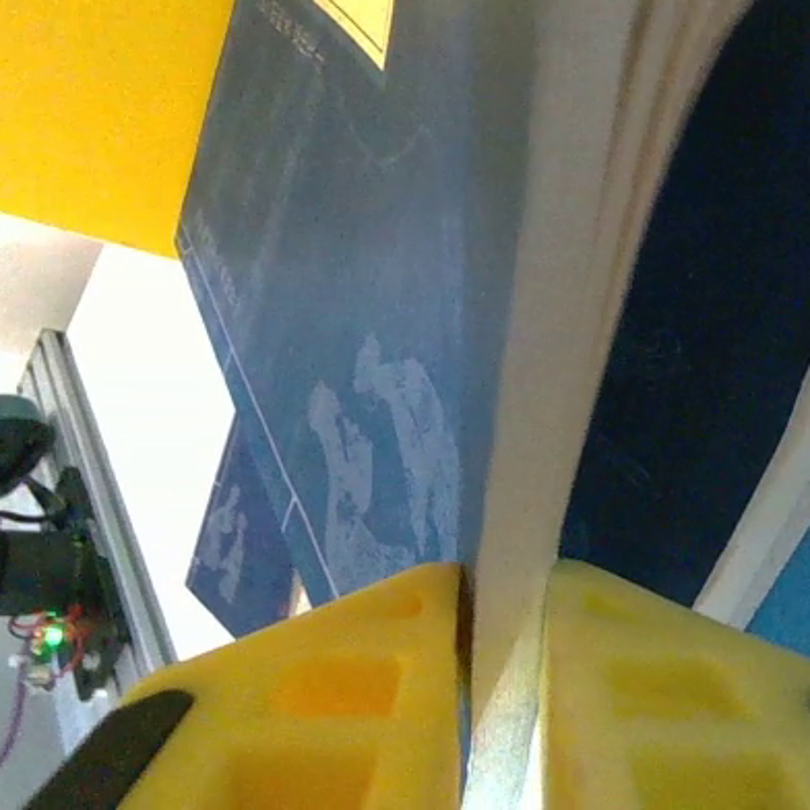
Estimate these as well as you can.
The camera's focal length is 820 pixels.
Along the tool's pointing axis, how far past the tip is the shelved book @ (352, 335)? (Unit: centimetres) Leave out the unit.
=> 5.4
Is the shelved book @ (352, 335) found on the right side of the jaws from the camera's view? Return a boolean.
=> false
